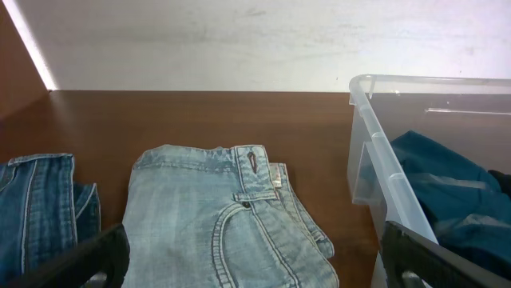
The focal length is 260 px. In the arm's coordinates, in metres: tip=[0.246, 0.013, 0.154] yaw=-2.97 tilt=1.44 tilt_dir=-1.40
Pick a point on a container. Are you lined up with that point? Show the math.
Container: at (455, 109)
Going straight down, the gripper lands: below the picture
Gap right in the picture ≈ 0.247 m
Gap up in the picture ≈ 0.228 m
Picture right, in the arm's axes = (cos(yaw), sin(yaw)) = (cos(-2.97), sin(-2.97)) = (-0.985, -0.171)
Picture up, in the arm's axes = (-sin(yaw), cos(yaw)) = (0.171, -0.985)
Move = gap right · picture right + gap up · picture up = 0.247 · (-0.985, -0.171) + 0.228 · (0.171, -0.985) = (-0.204, -0.267) m
Goal = tip + move = (0.246, 0.013) + (-0.204, -0.267) = (0.042, -0.254) m
Length of the move = √((-0.204)² + (-0.267)²) = 0.336 m
Lined up (within 0.02 m)? 0.336 ≥ 0.02, so no
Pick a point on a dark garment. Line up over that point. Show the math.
Dark garment: at (49, 205)
Going straight down, the gripper lands: below the picture
Gap right in the picture ≈ -0.213 m
Gap up in the picture ≈ 0.123 m
Picture right, in the arm's axes = (cos(yaw), sin(yaw)) = (cos(-2.97), sin(-2.97)) = (-0.985, -0.171)
Picture up, in the arm's axes = (-sin(yaw), cos(yaw)) = (0.171, -0.985)
Move = gap right · picture right + gap up · picture up = -0.213 · (-0.985, -0.171) + 0.123 · (0.171, -0.985) = (0.231, -0.085) m
Goal = tip + move = (0.246, 0.013) + (0.231, -0.085) = (0.477, -0.072) m
Length of the move = √(0.231² + (-0.085)²) = 0.246 m
Already lined up (within 0.02 m)? 0.246 ≥ 0.02, so no
